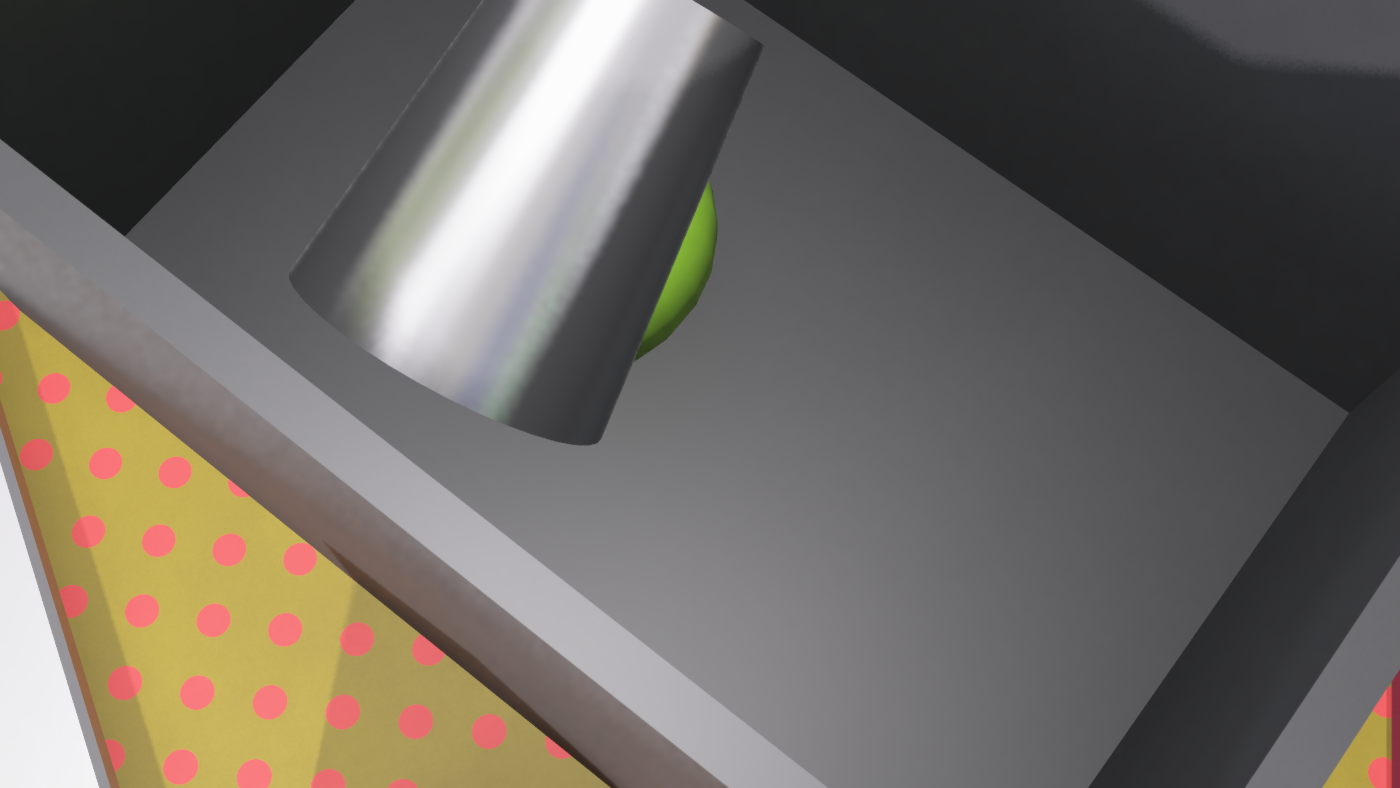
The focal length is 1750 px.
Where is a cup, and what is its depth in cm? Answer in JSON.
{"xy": [533, 205], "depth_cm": 32.6}
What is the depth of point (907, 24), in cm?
44.4
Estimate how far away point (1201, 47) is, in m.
0.373
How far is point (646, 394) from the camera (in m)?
0.453
